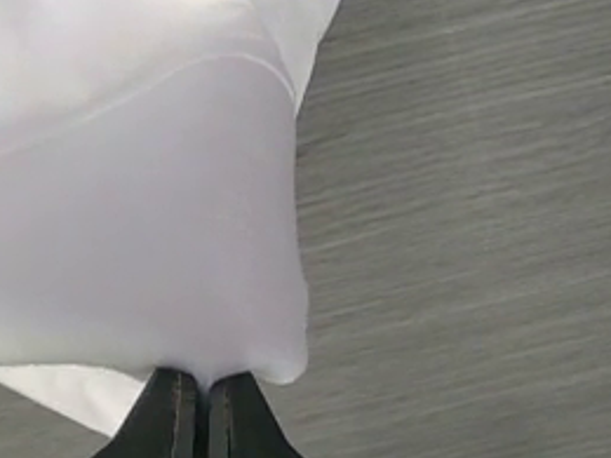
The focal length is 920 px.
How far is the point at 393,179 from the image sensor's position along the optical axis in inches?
13.02

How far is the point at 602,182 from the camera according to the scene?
1.107 ft

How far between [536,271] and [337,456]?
3.96 inches

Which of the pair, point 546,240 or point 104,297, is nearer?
point 104,297

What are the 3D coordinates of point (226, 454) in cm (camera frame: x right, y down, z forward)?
(-0.9, 2.6, 10.4)

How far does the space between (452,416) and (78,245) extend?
17.9cm

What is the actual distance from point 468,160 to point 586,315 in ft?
0.240

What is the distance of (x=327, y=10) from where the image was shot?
315 millimetres

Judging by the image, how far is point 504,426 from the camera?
35.1cm

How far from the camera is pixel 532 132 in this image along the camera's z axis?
1.090 feet

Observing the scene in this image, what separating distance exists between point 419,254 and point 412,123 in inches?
1.85

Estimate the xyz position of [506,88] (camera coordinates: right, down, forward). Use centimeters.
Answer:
(6.9, -4.8, 32.9)

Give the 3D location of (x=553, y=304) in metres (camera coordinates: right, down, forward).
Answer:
(0.090, 0.028, 0.344)

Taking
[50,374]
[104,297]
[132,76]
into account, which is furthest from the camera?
[50,374]

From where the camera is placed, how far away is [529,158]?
0.334m

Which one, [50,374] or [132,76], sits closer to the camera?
[132,76]

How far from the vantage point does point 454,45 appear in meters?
0.325

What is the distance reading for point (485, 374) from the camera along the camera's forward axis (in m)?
0.346

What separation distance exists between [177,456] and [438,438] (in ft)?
0.859

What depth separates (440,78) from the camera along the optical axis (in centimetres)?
32.6

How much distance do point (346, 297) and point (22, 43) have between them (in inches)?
5.60

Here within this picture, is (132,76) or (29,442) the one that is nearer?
(132,76)

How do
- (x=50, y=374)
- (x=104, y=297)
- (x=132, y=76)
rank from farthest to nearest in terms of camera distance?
(x=50, y=374), (x=132, y=76), (x=104, y=297)
